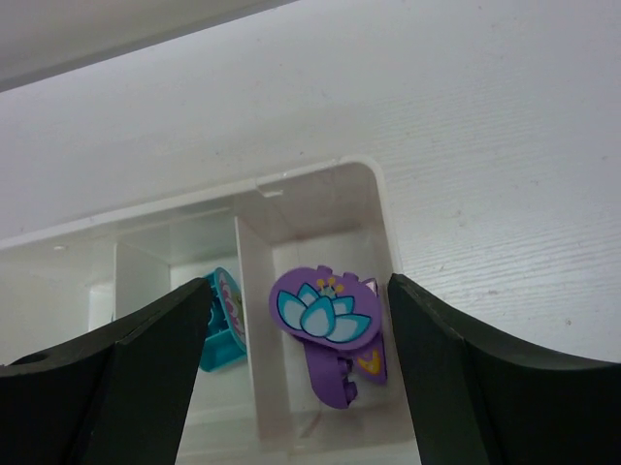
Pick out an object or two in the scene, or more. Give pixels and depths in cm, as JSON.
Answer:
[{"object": "purple brick", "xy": [325, 325], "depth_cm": 20.5}]

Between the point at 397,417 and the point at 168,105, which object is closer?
the point at 397,417

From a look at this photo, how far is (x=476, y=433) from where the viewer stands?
0.231ft

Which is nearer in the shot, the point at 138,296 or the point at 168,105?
the point at 138,296

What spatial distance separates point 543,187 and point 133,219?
0.892ft

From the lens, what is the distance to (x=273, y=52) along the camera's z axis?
353 millimetres

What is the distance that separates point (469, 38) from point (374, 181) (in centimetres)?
20.0

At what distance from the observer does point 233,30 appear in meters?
0.372

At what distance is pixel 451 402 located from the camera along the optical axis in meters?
0.083

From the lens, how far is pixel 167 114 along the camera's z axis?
360 millimetres

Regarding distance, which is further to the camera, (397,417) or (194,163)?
(194,163)

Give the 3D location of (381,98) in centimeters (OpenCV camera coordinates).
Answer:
(5.7, -11.3, 31.5)

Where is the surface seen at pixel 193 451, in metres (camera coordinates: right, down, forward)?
(-0.065, 0.118, 0.207)

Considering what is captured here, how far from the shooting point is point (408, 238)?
27.8 centimetres

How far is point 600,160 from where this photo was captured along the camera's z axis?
264 mm

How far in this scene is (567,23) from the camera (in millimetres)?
297

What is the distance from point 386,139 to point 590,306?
18.0 cm

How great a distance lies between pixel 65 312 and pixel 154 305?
0.767ft
